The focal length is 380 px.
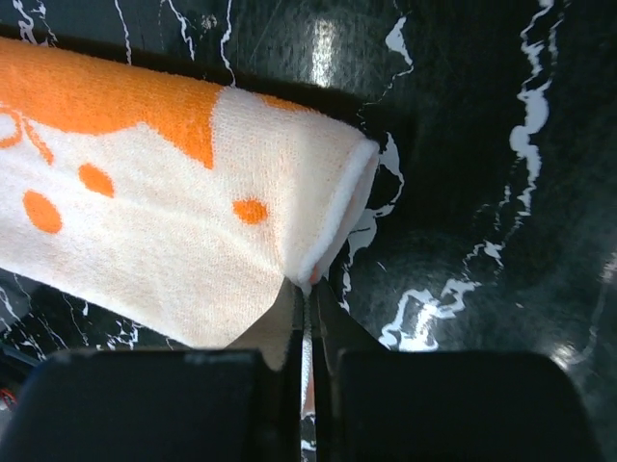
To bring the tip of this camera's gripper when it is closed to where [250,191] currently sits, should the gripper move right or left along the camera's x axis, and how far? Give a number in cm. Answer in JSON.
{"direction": "left", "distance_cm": 1.9}

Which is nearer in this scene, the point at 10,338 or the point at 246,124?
the point at 246,124

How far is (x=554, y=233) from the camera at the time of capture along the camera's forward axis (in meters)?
0.113

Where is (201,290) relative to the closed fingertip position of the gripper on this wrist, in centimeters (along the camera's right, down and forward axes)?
(-4.7, 0.5, 1.7)

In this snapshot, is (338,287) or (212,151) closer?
(212,151)

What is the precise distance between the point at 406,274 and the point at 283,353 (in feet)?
0.261

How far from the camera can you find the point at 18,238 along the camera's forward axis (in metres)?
0.199

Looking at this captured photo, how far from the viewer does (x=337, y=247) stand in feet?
0.429

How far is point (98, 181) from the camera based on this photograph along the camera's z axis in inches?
6.20

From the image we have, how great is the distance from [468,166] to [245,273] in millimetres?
90

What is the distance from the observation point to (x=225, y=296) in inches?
6.37

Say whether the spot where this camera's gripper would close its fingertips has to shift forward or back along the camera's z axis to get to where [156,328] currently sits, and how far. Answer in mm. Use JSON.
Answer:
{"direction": "forward", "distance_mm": 42}

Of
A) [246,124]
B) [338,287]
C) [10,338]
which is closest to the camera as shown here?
[246,124]

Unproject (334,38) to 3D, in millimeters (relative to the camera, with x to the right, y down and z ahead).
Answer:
(6, -57, 110)

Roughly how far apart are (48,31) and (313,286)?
147 mm

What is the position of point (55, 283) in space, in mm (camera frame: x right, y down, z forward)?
(-139, 26, 202)

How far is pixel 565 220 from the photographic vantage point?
11.0 cm

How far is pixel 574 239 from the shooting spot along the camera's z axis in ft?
0.366

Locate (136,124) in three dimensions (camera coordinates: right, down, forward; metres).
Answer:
(-0.061, -0.038, 0.130)

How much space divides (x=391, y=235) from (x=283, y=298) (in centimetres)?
4.7

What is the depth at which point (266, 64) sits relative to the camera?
4.80 inches

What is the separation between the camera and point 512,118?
0.334 feet

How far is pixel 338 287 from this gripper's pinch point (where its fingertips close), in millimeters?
17

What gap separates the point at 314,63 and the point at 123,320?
218 millimetres

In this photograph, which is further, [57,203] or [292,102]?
[57,203]

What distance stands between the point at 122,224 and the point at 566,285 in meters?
0.175

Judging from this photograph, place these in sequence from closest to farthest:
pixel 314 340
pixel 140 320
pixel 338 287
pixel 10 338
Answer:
pixel 314 340
pixel 338 287
pixel 140 320
pixel 10 338
